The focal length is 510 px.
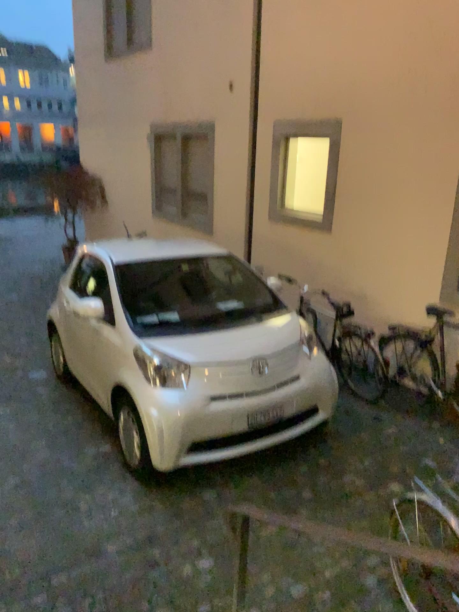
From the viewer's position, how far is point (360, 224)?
16.3 feet

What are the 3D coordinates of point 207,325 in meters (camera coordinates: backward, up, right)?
(-3.88, -0.20, -0.16)

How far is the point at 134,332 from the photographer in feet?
12.1

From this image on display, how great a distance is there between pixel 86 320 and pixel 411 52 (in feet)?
11.6

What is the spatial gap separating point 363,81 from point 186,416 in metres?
3.53

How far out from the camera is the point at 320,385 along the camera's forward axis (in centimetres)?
396

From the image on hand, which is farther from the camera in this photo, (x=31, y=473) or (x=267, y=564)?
(x=31, y=473)

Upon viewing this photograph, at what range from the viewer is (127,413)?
359cm

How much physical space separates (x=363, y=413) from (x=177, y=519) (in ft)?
6.78

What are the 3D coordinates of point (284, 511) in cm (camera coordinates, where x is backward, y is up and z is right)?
(-318, -133, 35)

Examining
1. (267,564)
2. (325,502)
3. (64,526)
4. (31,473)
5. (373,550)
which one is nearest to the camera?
(373,550)

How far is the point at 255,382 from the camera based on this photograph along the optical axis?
139 inches

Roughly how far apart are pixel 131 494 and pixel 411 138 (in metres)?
3.71

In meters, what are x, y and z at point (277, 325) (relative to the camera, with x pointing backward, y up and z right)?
(-3.95, -0.20, 0.38)

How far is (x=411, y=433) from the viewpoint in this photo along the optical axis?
4.16 metres

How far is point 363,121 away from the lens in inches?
193

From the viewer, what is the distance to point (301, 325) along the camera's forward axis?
13.7 feet

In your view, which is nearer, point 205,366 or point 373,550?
point 373,550

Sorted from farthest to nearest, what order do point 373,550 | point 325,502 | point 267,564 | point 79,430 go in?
point 79,430 → point 325,502 → point 267,564 → point 373,550

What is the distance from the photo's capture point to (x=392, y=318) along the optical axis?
4867mm

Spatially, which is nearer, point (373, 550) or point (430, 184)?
point (373, 550)

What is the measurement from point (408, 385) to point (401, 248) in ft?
4.12

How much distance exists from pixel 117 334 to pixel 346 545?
1.98 metres
